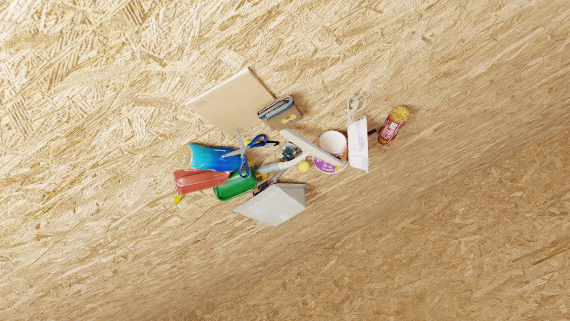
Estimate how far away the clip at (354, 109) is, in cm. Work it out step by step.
Edge pixels: (366, 100), (345, 125)
Actual size ≈ 8.7 cm
Apparent size = √((366 - 345)² + (125 - 100)²) = 33 px
Focal length ≈ 410 px
Depth = focal length · actual size / apparent size = 410 · 8.7 / 33 = 108.1 cm
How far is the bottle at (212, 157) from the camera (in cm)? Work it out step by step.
Edge pixels: (177, 156), (240, 160)
Actual size ≈ 16.0 cm
Apparent size = √((240 - 177)² + (160 - 156)²) = 63 px
Depth = focal length · actual size / apparent size = 410 · 16.0 / 63 = 104.1 cm
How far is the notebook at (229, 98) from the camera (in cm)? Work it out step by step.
Edge pixels: (185, 104), (274, 98)
Actual size ≈ 19.7 cm
Apparent size = √((274 - 185)² + (104 - 98)²) = 89 px
Depth = focal length · actual size / apparent size = 410 · 19.7 / 89 = 90.8 cm
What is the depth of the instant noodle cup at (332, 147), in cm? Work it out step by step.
Edge pixels: (330, 130), (330, 173)
Actual size ≈ 13.1 cm
Apparent size = 173 - 130 = 43 px
Depth = focal length · actual size / apparent size = 410 · 13.1 / 43 = 124.9 cm
